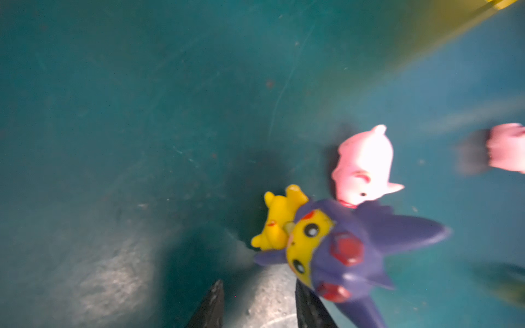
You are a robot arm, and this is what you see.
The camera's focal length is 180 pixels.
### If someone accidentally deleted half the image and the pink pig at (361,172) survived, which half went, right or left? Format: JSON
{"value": "left"}

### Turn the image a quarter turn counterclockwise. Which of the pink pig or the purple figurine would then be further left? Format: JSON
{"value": "the pink pig"}

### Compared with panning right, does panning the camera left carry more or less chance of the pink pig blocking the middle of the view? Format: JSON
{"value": "less"}

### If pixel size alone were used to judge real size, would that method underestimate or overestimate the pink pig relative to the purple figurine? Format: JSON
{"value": "underestimate"}

